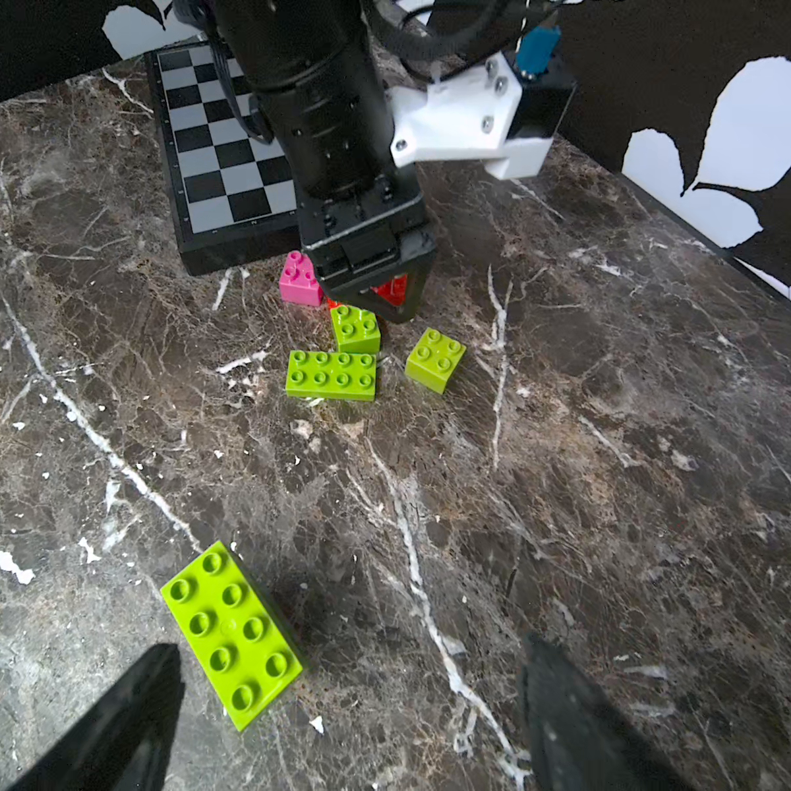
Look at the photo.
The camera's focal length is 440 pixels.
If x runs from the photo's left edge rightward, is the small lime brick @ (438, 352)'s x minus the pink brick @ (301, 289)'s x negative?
No
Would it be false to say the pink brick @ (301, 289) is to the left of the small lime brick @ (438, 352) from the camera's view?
No
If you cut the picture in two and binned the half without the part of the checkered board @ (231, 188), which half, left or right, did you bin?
Right
